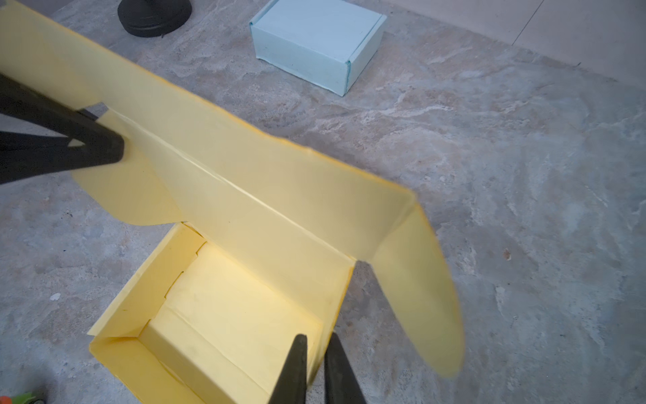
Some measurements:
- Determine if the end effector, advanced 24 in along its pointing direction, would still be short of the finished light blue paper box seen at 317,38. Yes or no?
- no
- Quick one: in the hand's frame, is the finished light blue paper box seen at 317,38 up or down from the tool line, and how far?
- up 6 in
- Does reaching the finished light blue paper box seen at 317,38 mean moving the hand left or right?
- right
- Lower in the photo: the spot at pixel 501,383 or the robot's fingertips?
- the spot at pixel 501,383
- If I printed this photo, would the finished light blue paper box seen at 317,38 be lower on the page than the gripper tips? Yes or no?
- no
